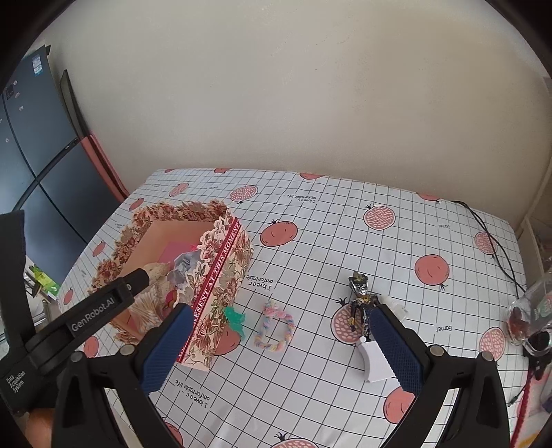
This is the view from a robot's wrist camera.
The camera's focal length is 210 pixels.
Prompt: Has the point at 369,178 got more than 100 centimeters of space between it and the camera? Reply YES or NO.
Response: NO

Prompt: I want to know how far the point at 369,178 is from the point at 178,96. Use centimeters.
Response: Estimated: 66.3 centimeters.

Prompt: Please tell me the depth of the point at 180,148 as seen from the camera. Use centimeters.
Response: The depth is 73.1 centimeters.

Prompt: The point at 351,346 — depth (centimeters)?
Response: I'd estimate 25.4 centimeters.

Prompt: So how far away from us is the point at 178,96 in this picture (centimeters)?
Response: It's roughly 53.0 centimeters from the lens.

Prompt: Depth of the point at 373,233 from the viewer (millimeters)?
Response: I'd estimate 363 millimeters.

